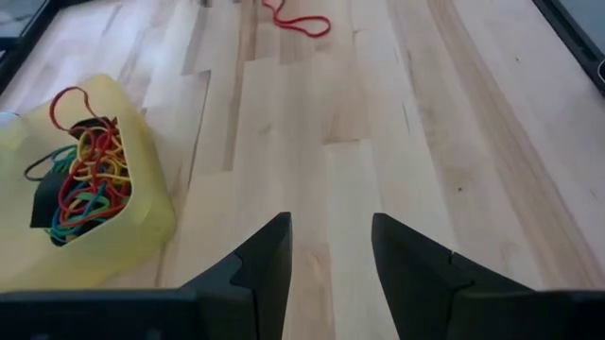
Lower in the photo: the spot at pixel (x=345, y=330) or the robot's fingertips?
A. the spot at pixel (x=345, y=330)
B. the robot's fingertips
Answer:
A. the spot at pixel (x=345, y=330)
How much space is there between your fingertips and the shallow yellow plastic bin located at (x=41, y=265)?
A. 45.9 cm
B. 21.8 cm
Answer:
B. 21.8 cm
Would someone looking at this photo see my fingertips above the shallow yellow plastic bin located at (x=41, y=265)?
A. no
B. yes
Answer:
B. yes
